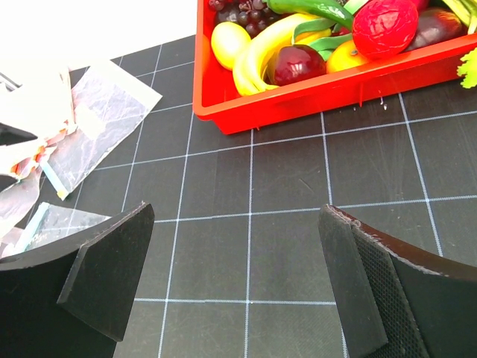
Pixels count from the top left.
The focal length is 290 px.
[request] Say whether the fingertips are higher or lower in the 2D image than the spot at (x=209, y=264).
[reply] Higher.
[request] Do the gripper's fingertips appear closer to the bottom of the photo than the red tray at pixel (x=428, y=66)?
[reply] Yes.
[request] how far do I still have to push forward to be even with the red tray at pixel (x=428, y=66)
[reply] Approximately 24.1cm.
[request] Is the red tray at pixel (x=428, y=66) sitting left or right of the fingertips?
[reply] right
